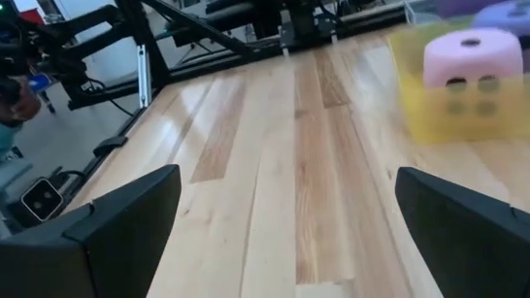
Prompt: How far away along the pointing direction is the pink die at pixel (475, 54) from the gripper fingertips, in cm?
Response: Approx. 19.4 cm.

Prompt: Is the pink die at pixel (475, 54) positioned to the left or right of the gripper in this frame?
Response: Right, no doubt.

